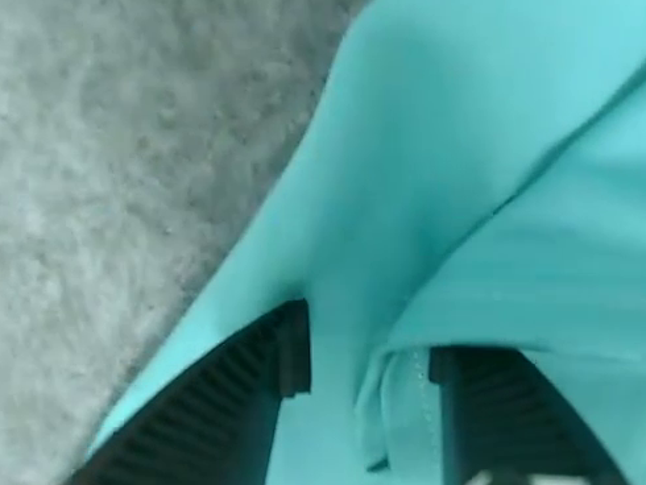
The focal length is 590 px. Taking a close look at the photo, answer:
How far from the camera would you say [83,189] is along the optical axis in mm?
123

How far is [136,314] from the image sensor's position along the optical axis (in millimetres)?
132

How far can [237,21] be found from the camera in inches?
4.27

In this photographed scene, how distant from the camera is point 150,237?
12.5 centimetres

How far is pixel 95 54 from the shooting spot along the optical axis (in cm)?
11.3

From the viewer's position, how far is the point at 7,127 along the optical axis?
0.120 metres

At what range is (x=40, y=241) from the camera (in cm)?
12.7

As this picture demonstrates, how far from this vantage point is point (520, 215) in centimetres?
11.8

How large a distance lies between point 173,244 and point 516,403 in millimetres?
73

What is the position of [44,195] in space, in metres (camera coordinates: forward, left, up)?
(0.124, 0.057, 0.010)

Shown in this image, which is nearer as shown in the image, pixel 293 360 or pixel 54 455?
pixel 293 360

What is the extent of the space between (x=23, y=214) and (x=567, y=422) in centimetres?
11.0

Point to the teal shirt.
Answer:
[557,98]

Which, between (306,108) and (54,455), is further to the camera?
(54,455)

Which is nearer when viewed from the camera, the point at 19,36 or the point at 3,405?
the point at 19,36

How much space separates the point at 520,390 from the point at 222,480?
5.0 cm

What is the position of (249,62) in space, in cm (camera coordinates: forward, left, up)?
(11.1, 1.4, 3.4)

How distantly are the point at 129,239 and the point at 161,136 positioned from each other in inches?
0.92
